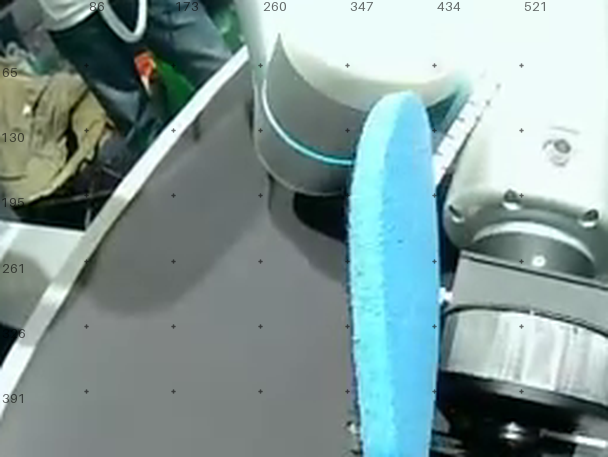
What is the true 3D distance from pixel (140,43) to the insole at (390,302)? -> roughly 138.5 centimeters
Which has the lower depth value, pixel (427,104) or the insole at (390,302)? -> the insole at (390,302)
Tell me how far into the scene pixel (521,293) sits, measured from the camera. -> roughly 17.3 centimeters
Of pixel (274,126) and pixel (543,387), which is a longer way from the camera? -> pixel (274,126)
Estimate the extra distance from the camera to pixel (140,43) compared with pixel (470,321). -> roughly 112.5 centimeters
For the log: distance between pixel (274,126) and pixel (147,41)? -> roughly 111.4 centimeters
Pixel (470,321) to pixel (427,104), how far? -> roughly 12.7 centimeters
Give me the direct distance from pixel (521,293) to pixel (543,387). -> roughly 5.4 centimeters
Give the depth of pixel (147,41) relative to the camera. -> roughly 123.7 centimeters
